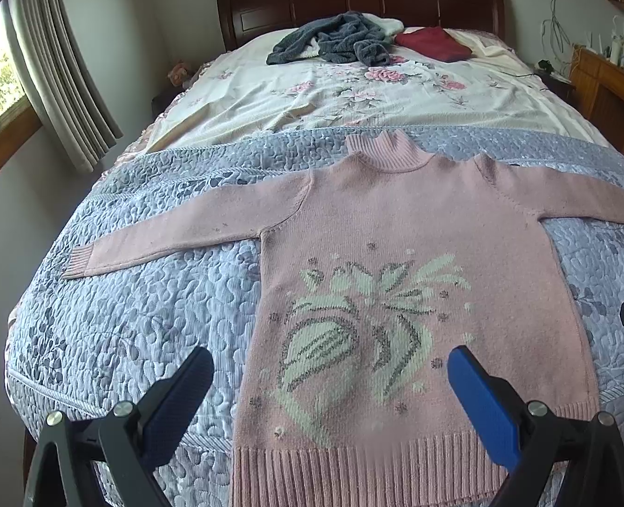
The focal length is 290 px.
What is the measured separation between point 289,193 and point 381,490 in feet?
1.52

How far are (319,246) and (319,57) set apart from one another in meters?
1.11

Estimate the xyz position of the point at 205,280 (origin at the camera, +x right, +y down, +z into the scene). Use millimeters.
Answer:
(-154, 37, 392)

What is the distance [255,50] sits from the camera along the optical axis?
1.18m

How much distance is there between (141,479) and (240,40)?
2.06 meters

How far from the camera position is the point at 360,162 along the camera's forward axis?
0.51m

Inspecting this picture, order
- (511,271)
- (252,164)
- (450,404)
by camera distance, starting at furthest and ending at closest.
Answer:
(252,164), (511,271), (450,404)

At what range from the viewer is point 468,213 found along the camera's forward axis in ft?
1.34

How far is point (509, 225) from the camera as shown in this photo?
370mm

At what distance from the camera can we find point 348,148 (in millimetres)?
596

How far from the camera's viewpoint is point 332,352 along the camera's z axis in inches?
11.26

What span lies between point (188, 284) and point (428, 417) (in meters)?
0.35

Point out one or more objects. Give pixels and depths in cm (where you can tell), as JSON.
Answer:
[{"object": "small pink knit sweater", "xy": [404, 254], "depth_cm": 37.7}, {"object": "grey-blue quilt", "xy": [143, 300], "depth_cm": 36.7}, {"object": "dark grey garment", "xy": [329, 42], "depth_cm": 99.2}, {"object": "maroon cloth", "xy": [432, 44], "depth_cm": 97.9}, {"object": "floral sheet", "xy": [353, 96], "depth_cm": 78.0}, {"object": "curtained window", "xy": [50, 72]}]

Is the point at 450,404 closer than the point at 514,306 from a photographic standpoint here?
Yes

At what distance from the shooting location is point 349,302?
0.33m

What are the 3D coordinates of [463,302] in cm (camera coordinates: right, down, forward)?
(18.1, 5.7, 30.6)

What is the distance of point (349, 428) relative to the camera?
23.9 cm

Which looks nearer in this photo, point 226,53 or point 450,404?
point 450,404
